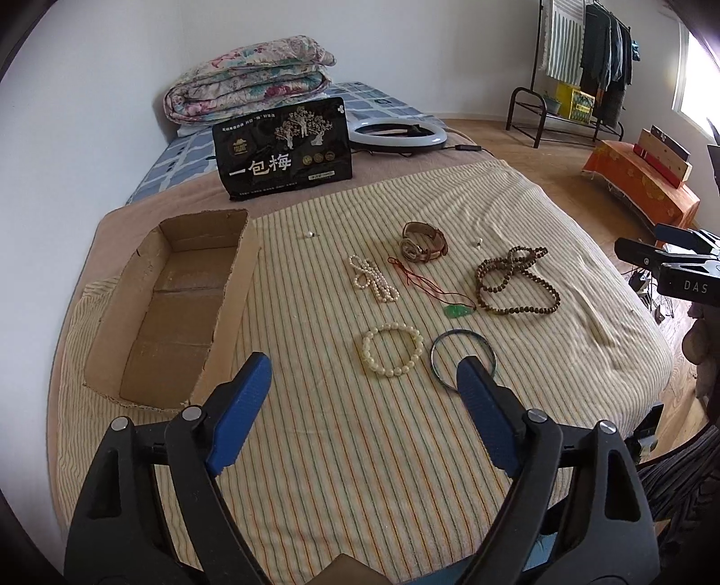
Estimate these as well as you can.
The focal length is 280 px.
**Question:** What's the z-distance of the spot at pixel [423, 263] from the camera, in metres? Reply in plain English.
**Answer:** The distance from the camera to the spot at pixel [423, 263] is 0.340 metres.

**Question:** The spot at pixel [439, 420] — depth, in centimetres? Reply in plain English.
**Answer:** From the viewpoint of this photo, the spot at pixel [439, 420] is 22.0 centimetres away.

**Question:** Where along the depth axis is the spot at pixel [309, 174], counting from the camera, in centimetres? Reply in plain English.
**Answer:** The depth of the spot at pixel [309, 174] is 45.8 centimetres.

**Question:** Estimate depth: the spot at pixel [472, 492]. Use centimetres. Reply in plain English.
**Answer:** The distance between the lens and the spot at pixel [472, 492] is 17.2 centimetres.

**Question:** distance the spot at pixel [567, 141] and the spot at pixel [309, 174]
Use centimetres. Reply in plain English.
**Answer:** The spot at pixel [309, 174] lies at a distance from the spot at pixel [567, 141] of about 240.3 centimetres.

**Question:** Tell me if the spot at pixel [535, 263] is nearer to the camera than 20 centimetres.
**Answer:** nope

